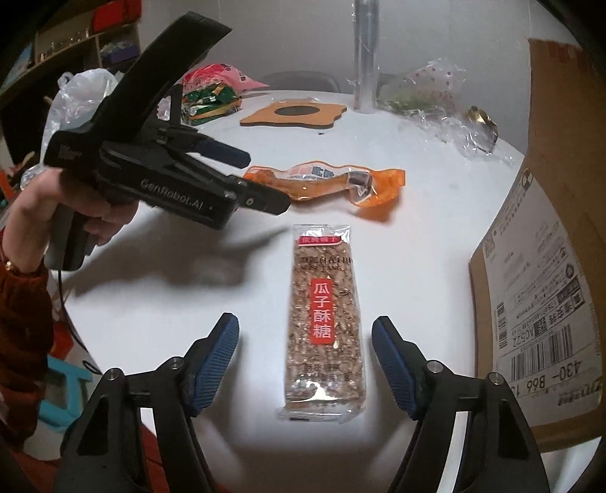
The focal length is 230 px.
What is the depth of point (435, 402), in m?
0.054
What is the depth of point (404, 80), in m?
0.357
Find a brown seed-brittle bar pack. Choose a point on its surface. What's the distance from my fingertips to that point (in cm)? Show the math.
Where the fingertips would meet: at (304, 321), depth ≈ 12.9 cm
Brown seed-brittle bar pack: at (325, 387), depth ≈ 10.8 cm
Forward = object depth − fingertip depth = 10.8 − 12.9 = -2.1 cm
Right of the fingertips ≈ 1.1 cm
Down from the fingertips ≈ 3.2 cm
Total distance = √(forward² + right² + down²) = √((-2.1)² + 1.1² + 3.2²) = 4.0 cm
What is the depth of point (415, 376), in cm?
6.8
